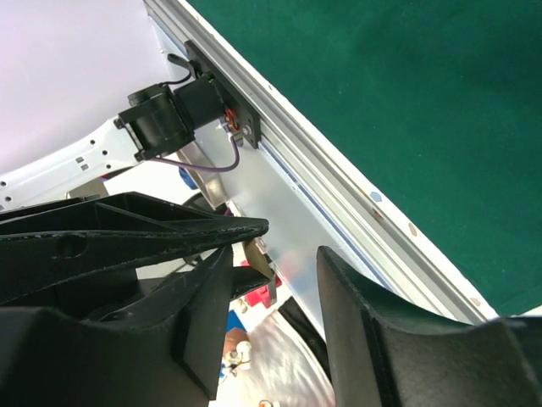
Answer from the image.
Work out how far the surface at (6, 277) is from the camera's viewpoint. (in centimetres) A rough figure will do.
10 cm
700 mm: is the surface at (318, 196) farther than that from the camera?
no
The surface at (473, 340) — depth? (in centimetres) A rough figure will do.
4 cm
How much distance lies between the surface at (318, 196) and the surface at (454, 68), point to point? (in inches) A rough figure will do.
10 in
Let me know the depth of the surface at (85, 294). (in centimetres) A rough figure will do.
15 cm
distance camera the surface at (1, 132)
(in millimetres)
627 mm
